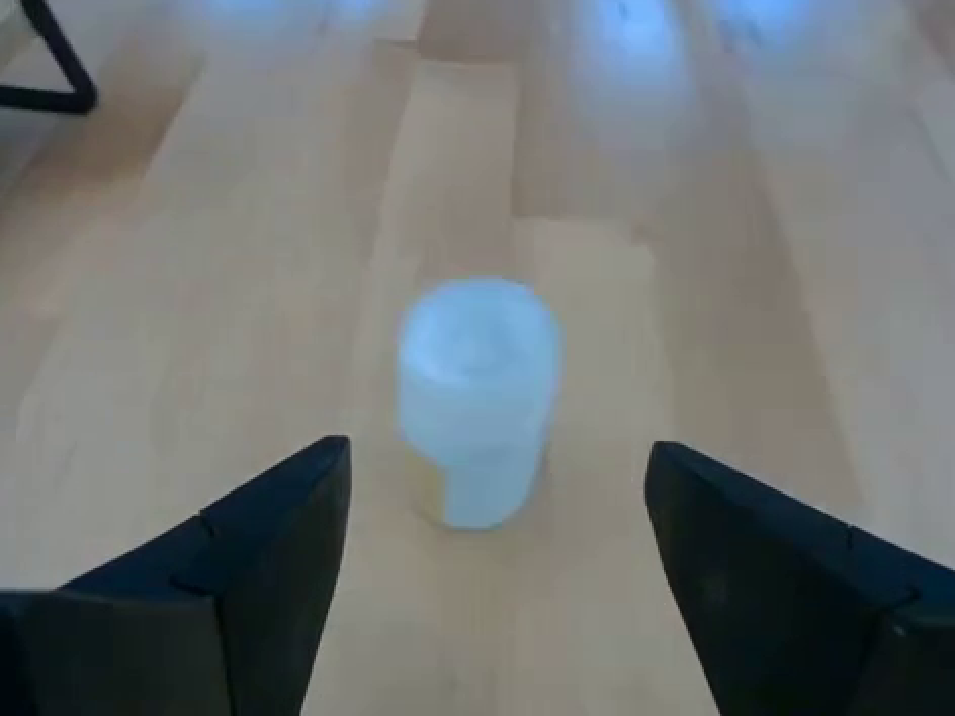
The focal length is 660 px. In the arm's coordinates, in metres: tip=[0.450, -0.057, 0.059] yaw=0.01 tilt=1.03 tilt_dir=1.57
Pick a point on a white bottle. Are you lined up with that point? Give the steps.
White bottle: pixel (478, 399)
Going straight down, the gripper lands at: (483, 598)
Error right in the picture ~ -0.004 m
Error up in the picture ~ 0.016 m
Picture right, in the arm's axes = (cos(yaw), sin(yaw)) = (cos(0.01), sin(0.01)) = (1.000, 0.010)
Picture up, in the arm's axes = (-sin(yaw), cos(yaw)) = (-0.010, 1.000)
Move = error right * picture right + error up * picture up = -0.004 * (1.000, 0.010) + 0.016 * (-0.010, 1.000) = (-0.004, 0.016) m
Goal = tip + move = (0.450, -0.057) + (-0.004, 0.016) = (0.446, -0.041) m
Length of the move = sqrt((-0.004)**2 + 0.016**2) = 0.016 m
Lined up (within 0.02 m)? 0.016 < 0.02, so yes
